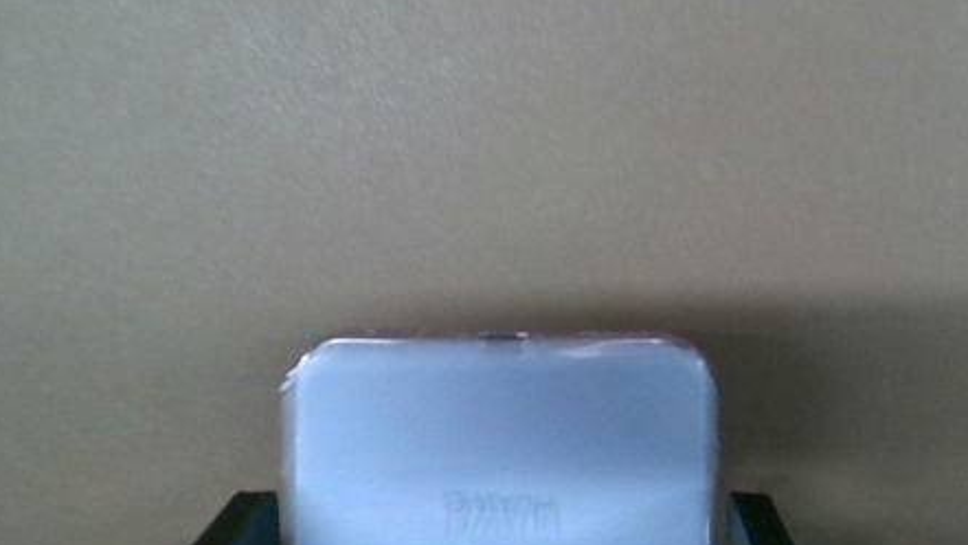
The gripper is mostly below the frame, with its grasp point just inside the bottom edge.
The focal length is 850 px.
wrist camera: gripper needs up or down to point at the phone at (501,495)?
Up
